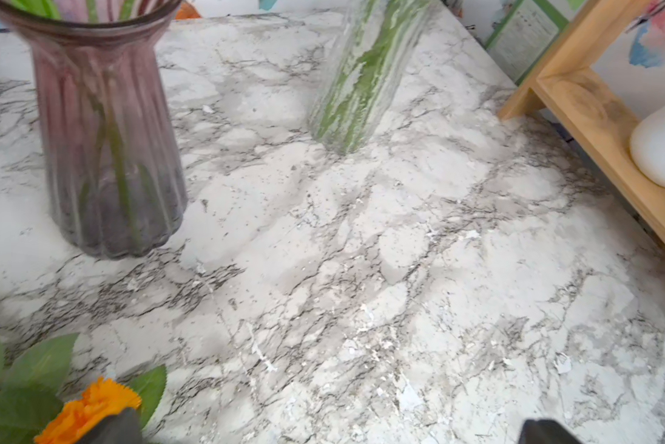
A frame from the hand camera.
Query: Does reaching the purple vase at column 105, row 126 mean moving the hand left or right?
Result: From what I can see, left.
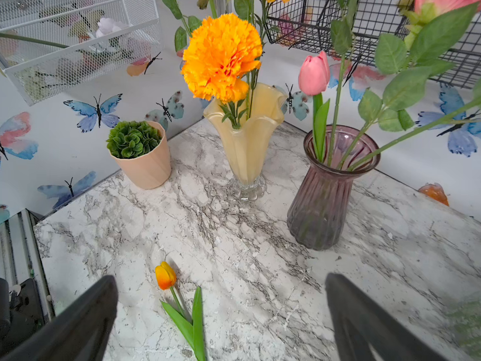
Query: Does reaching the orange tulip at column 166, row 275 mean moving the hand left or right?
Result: From what I can see, left.
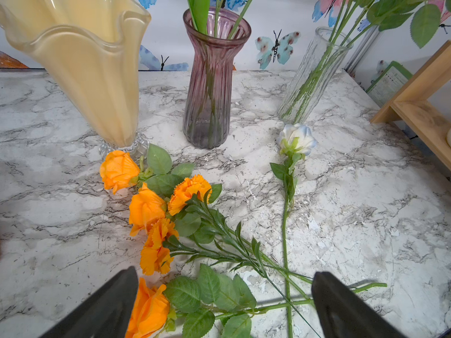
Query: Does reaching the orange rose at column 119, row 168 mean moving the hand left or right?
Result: From what I can see, left.
